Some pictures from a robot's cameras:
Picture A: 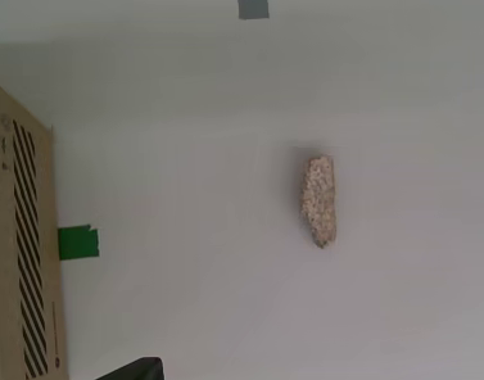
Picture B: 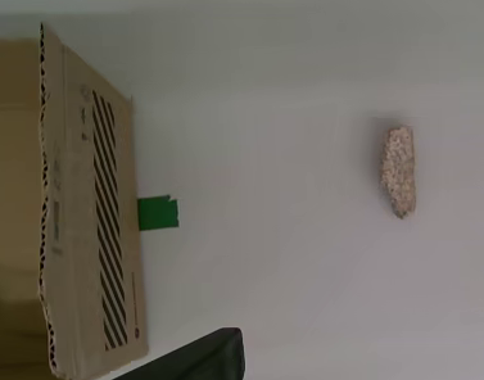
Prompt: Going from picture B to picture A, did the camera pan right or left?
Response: right

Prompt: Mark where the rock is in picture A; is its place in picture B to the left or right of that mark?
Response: right

